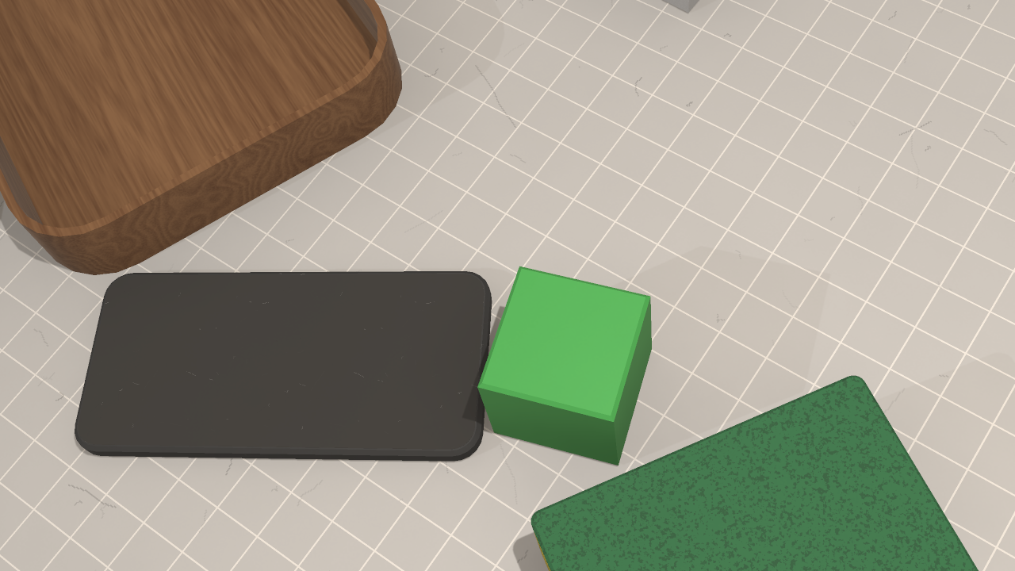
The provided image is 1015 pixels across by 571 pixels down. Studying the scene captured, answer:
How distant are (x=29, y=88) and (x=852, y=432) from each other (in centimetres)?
35.9

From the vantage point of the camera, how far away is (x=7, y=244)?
479 millimetres

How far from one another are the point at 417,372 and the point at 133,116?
17.3 cm

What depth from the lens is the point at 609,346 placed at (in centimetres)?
38.2

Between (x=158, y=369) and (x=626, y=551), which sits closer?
(x=626, y=551)

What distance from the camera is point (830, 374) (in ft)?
1.364

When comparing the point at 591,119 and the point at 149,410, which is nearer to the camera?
the point at 149,410

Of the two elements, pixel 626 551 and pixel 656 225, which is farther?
pixel 656 225

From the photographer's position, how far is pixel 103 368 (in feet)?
1.443

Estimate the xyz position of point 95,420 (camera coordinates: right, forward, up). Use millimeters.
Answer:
(-146, 431, -48)

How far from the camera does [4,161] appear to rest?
47.5 cm

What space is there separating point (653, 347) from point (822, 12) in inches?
6.32

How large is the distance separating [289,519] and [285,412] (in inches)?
1.44

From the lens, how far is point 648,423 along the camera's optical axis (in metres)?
0.415

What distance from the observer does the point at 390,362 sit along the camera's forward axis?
1.403 feet

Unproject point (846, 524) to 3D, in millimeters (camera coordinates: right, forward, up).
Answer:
(99, 356, -70)

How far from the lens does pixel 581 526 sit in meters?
0.365

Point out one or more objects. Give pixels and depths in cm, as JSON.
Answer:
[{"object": "cube", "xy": [568, 364], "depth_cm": 38.1}]
